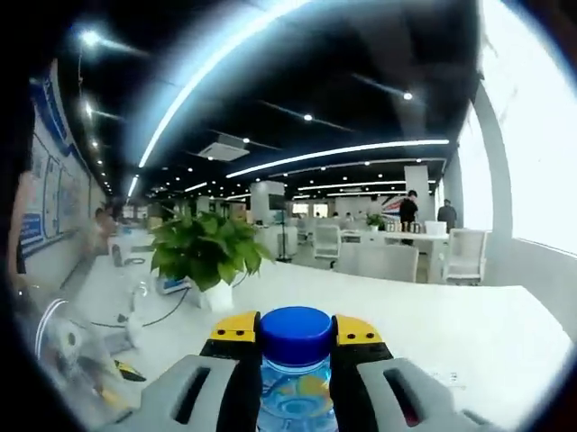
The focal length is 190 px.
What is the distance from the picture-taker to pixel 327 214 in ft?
16.388

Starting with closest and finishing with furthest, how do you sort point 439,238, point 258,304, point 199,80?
point 258,304
point 199,80
point 439,238

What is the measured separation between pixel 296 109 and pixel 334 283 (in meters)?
2.762

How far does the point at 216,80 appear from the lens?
72.86 inches

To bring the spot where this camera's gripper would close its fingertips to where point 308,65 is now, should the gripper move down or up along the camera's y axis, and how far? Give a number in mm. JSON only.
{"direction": "up", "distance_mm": 1948}

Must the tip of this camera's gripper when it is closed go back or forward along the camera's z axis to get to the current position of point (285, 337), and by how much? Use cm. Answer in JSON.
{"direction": "back", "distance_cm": 5.1}

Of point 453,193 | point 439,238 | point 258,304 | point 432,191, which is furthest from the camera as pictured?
point 432,191

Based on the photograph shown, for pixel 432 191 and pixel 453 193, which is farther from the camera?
pixel 432 191

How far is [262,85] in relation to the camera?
207.1 centimetres

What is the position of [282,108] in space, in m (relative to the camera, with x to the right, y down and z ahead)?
(-0.212, -1.792, 2.621)

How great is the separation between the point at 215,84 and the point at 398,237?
3512 millimetres

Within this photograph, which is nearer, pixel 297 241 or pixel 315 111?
pixel 315 111

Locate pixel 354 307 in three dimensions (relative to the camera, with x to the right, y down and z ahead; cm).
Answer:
(19.9, 29.0, 58.1)

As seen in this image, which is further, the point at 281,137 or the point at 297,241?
the point at 297,241

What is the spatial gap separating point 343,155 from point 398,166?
1721mm

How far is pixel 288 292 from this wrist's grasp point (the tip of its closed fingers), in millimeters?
647

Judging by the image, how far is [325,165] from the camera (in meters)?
4.605

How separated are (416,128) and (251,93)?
9.582ft

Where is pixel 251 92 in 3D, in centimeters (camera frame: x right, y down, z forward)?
(-63.6, -183.9, 219.1)

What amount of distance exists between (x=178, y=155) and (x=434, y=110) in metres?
5.290

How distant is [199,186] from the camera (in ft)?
15.643

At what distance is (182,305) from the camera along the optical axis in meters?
0.523

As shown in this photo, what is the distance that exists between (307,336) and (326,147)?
419.8 centimetres

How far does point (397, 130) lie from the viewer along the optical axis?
115.08 inches

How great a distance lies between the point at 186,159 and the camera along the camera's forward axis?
3939mm

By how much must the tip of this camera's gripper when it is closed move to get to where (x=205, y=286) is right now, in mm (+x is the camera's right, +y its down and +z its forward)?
(-255, 118, 322)

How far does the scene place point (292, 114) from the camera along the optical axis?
2801mm
